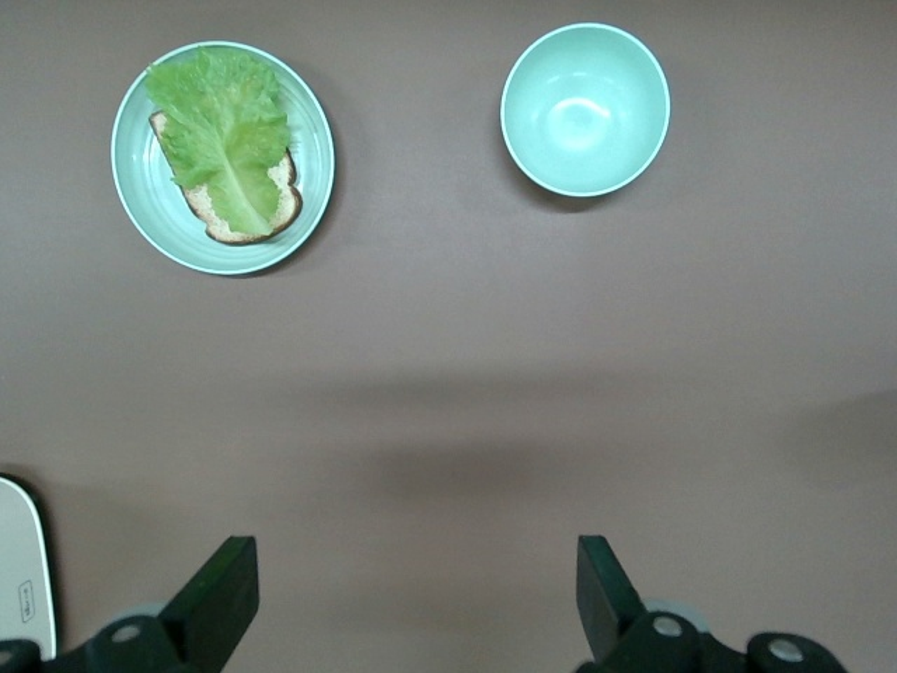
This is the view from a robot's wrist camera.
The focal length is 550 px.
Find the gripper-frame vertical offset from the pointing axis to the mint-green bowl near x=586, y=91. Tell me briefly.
You'd move 25 cm up.
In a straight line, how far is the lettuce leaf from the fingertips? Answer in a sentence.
The distance from the fingertips to the lettuce leaf is 42 cm.
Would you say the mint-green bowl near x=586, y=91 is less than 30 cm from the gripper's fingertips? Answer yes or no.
no
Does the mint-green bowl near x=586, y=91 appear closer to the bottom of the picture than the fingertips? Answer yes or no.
No.
